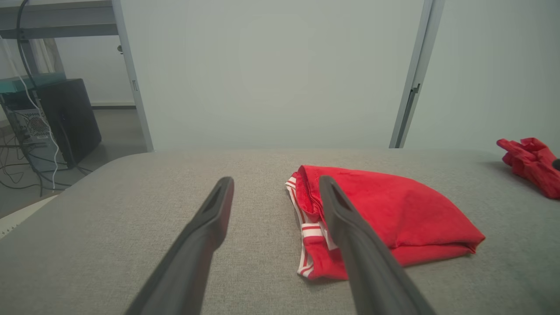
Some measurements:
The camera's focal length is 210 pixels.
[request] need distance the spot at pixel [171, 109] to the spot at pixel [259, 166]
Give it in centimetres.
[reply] About 50.8 cm.
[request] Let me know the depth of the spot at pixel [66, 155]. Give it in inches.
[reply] 44.5 in, roughly.
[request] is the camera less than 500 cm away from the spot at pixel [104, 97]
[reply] yes
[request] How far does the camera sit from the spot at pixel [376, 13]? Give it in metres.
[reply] Depth: 0.672 m.
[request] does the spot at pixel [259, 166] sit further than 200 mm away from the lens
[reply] yes
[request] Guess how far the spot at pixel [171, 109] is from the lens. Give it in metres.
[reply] About 0.754 m from the camera.
